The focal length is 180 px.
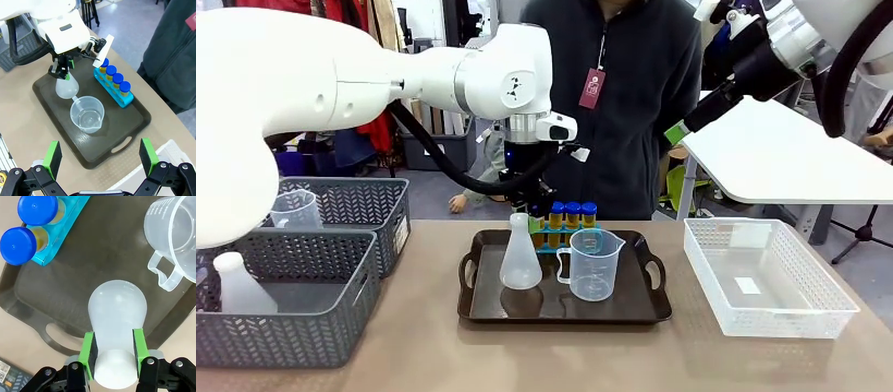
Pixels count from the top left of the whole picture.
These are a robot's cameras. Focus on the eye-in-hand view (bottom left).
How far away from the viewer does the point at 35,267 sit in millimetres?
267

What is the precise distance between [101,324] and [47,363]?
243 mm

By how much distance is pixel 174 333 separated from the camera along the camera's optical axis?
31.9 centimetres

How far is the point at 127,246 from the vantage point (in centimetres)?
24.9

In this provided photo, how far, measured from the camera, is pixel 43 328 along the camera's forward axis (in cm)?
29.2

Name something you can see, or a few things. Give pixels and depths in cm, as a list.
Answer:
- white translucent conical flask (117, 306): 20.5 cm

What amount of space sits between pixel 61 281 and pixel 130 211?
148 mm

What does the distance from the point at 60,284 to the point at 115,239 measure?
0.110m

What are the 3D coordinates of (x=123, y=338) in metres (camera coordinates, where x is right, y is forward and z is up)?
(0.022, 0.154, -0.039)

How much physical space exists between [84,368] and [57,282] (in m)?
0.192

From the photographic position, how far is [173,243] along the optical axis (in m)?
0.243

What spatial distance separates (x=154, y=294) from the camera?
0.280 metres

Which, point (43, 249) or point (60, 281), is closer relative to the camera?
point (43, 249)

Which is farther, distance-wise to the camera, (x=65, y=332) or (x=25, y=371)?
(x=25, y=371)

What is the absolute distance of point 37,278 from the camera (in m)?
0.274

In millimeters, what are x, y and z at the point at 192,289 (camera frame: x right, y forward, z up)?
(157, 267, 7)

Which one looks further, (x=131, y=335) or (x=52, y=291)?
(x=52, y=291)

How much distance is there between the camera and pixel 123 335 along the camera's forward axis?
0.521ft
